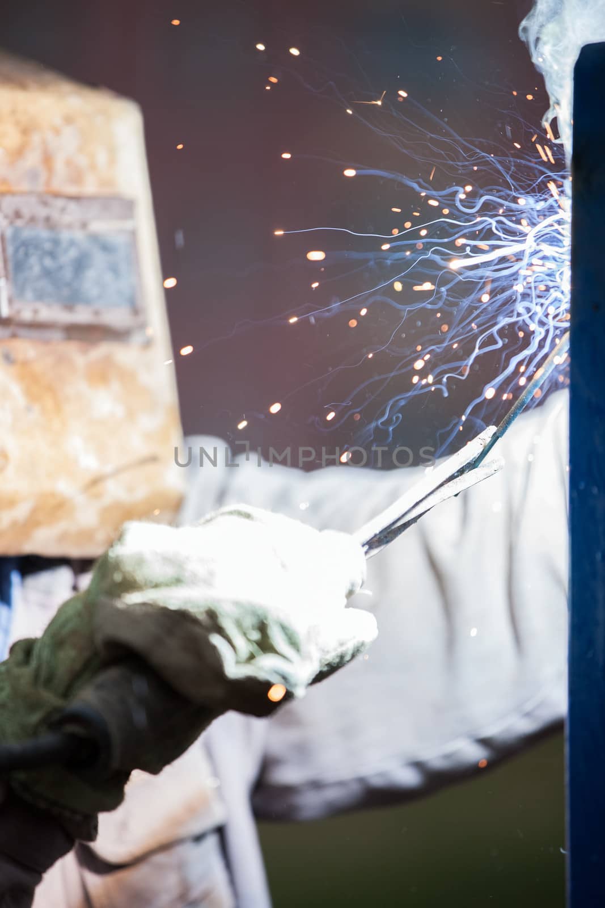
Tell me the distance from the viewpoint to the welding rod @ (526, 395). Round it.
~77 centimeters.
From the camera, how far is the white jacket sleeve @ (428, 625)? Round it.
~87 centimeters.
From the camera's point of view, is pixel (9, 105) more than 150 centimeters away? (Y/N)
N.
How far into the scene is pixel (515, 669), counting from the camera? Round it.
~89 centimeters.
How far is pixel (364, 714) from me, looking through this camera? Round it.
~86 centimeters.
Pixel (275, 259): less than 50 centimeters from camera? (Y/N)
N.
